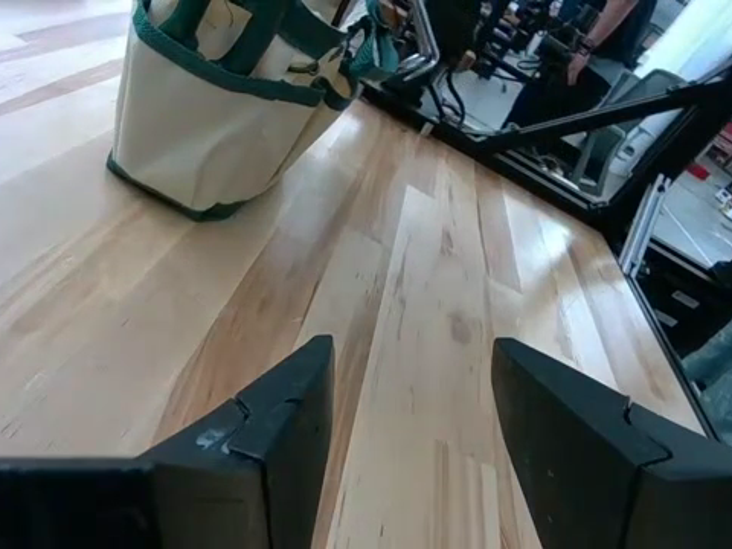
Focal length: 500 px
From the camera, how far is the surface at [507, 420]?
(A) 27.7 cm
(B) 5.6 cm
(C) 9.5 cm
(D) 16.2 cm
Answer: (C) 9.5 cm
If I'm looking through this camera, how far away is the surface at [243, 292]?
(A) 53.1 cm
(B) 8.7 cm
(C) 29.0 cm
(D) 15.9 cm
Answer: (C) 29.0 cm
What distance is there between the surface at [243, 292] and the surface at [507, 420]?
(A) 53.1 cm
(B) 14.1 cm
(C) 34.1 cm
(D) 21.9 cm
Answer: (D) 21.9 cm
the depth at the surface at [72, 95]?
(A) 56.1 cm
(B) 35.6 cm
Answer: (B) 35.6 cm
